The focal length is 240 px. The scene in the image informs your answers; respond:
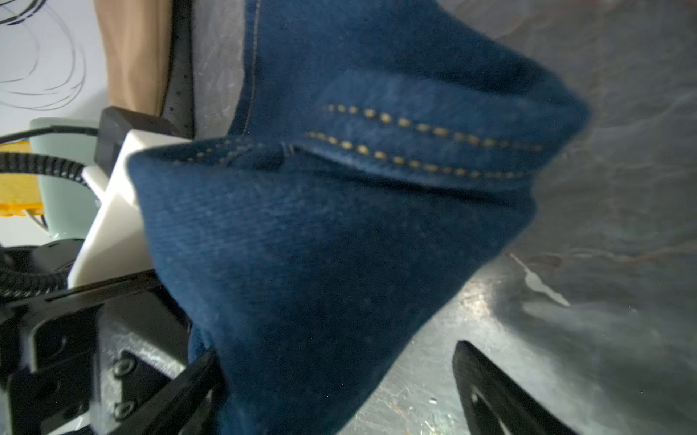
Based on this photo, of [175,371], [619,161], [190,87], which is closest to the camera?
[619,161]

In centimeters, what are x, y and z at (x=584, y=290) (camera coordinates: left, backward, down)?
(-8.6, -8.6, 2.4)

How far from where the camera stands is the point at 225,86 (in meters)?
0.258

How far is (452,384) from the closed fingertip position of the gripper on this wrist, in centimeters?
7.1

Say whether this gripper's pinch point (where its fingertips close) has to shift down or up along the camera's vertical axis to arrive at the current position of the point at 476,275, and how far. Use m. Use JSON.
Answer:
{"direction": "up", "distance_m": 0.026}

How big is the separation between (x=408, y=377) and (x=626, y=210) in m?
0.125

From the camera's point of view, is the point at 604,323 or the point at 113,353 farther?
the point at 113,353

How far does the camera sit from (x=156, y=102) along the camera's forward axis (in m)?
0.306

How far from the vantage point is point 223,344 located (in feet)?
0.235

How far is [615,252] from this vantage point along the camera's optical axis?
80 mm

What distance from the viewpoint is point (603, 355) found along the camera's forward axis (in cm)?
8.5

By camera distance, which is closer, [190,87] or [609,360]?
[609,360]

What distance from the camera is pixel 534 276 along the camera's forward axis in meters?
0.096

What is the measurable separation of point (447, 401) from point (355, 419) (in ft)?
0.294

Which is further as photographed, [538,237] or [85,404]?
[85,404]

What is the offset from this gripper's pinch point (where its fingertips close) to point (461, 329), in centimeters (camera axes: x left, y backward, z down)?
(-5.8, -2.4, 0.0)

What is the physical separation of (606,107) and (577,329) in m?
0.072

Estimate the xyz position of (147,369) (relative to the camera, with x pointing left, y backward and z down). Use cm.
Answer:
(8.8, -11.1, 6.5)

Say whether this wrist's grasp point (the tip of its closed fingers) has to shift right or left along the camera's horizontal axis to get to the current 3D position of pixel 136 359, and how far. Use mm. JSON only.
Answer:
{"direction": "left", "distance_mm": 92}

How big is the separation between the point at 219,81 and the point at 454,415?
0.335m

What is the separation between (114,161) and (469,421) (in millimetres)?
182

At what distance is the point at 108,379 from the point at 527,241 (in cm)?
18.9

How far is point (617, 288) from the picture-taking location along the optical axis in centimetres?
8.1

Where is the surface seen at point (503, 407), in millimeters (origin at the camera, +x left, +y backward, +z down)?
(-45, -68, 49)

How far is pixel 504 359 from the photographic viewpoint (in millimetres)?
108

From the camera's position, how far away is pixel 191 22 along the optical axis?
29.8cm

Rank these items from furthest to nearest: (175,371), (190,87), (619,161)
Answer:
(190,87) > (175,371) > (619,161)
